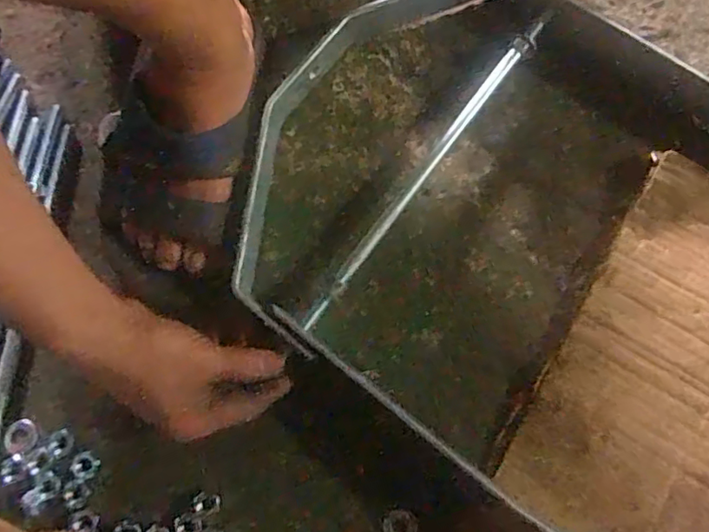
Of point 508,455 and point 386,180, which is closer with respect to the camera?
point 508,455

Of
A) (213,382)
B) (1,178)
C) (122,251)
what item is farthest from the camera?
(122,251)

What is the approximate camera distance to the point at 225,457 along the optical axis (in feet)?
1.55

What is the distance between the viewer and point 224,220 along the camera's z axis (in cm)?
46.8

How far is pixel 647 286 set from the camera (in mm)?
454

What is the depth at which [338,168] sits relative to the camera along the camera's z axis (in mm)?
502

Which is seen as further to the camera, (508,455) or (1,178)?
(508,455)

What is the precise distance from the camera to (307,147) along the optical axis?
1.663 ft

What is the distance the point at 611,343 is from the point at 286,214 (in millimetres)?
291

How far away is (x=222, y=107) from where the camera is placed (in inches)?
17.14

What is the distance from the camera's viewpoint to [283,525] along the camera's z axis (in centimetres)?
46.1

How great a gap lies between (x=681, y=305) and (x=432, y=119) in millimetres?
261

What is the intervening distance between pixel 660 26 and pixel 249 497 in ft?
1.80

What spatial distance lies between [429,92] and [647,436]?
339 millimetres

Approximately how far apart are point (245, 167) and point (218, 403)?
0.594ft

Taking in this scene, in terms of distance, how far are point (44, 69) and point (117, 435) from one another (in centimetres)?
34.5

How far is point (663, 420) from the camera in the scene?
1.456 ft

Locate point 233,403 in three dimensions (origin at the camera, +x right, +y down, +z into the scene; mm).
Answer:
(-85, 95, 428)

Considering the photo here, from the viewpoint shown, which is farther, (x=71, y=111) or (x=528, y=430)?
(x=71, y=111)

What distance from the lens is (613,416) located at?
44.6 cm

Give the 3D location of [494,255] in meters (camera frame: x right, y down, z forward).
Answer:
(0.121, -0.011, 0.480)

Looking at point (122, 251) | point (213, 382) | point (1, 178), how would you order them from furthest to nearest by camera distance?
point (122, 251) → point (213, 382) → point (1, 178)

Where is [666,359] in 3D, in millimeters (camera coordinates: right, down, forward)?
(248, 72, 444)
